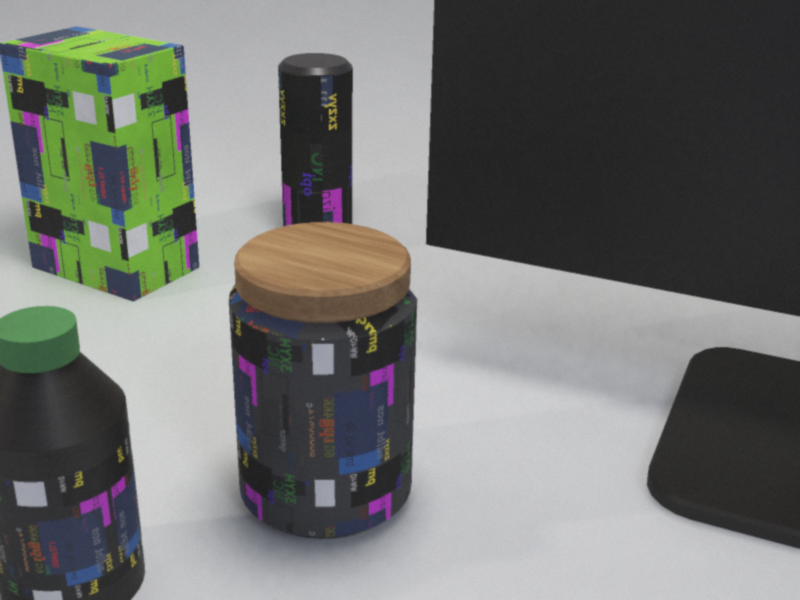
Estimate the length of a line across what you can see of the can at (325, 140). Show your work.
Real size ≈ 5.2 cm
Edge pixels: (280, 140), (352, 140)
Apparent size = 352 - 280 = 72 px
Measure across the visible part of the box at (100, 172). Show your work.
Real size ≈ 17.6 cm
Edge pixels: (90, 29), (109, 293)
Apparent size = √((109 - 90)² + (293 - 29)²) = 265 px
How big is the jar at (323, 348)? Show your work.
Real size ≈ 14.4 cm
Edge pixels: (323, 222), (323, 538)
Apparent size = 538 - 222 = 316 px
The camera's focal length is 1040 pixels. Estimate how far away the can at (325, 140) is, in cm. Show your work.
Distance from the camera = focal length · real size / apparent size = 1040 · 5.2 / 72 = 75.1 cm
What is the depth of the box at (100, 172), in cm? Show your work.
Distance from the camera = focal length · real size / apparent size = 1040 · 17.6 / 265 = 69.1 cm
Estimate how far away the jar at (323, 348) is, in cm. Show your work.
Distance from the camera = focal length · real size / apparent size = 1040 · 14.4 / 316 = 47.4 cm
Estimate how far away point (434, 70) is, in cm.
54.1
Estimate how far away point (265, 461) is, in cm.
46.0
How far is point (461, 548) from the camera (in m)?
0.47
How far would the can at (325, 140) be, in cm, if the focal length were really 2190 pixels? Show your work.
Distance from the camera = focal length · real size / apparent size = 2190 · 5.2 / 72 = 158.2 cm
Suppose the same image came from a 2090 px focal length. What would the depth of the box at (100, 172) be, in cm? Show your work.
Distance from the camera = focal length · real size / apparent size = 2090 · 17.6 / 265 = 138.8 cm
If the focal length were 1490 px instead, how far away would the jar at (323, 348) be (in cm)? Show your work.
Distance from the camera = focal length · real size / apparent size = 1490 · 14.4 / 316 = 67.9 cm
